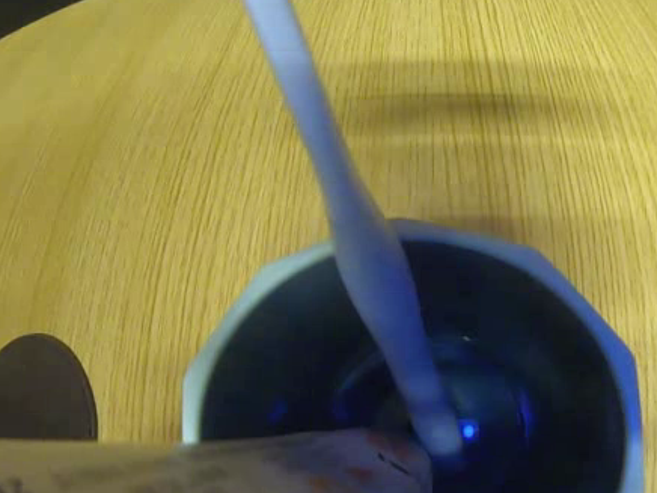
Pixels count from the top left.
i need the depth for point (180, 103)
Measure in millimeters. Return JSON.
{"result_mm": 252}
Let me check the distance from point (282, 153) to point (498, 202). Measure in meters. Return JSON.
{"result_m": 0.10}
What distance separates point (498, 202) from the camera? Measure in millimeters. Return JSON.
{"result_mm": 194}
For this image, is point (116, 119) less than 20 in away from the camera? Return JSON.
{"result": true}
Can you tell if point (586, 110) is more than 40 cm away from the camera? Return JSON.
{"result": false}
